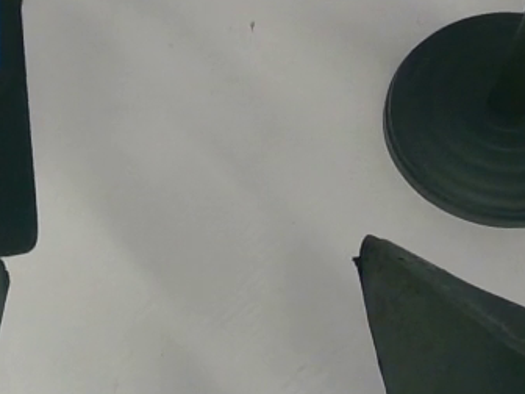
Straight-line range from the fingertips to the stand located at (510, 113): 210 mm.
